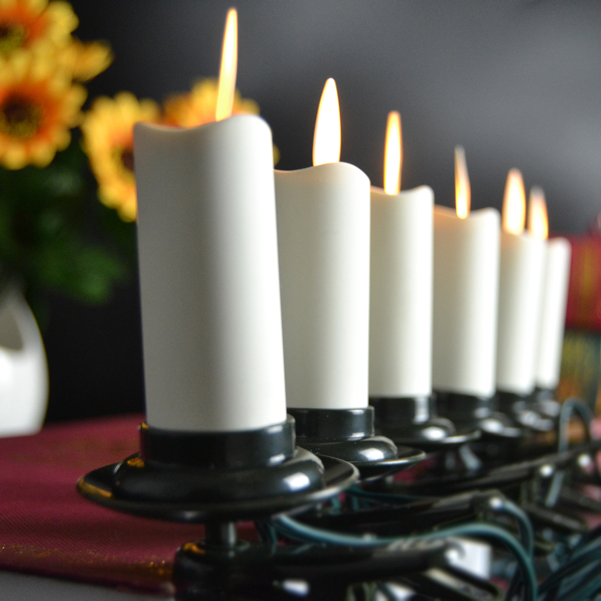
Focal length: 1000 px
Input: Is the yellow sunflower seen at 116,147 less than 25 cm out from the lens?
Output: no
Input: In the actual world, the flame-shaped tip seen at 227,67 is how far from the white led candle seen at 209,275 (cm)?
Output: 4.1 cm
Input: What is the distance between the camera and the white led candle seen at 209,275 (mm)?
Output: 143 mm
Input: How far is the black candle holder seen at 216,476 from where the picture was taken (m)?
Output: 0.142 m
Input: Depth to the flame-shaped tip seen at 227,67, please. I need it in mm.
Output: 165 mm
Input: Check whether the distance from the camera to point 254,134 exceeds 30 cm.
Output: no
